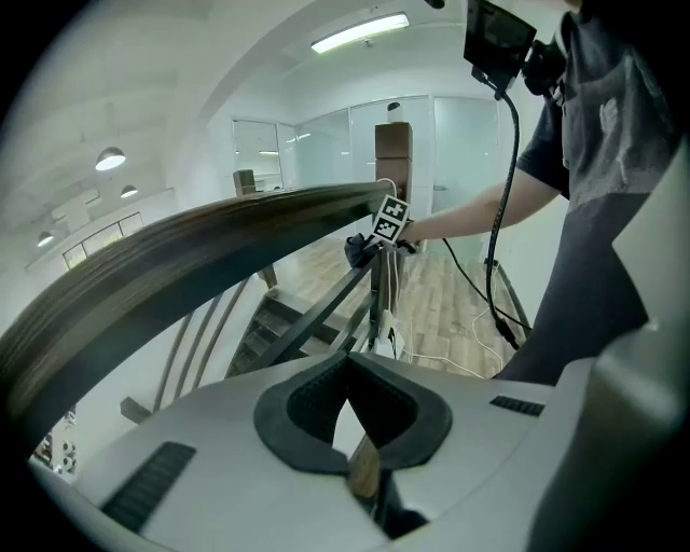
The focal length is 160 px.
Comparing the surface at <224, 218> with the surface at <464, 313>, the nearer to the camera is the surface at <224, 218>.
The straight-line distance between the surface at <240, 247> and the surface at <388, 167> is 698 millimetres.
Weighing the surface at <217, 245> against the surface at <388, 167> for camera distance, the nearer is the surface at <217, 245>.
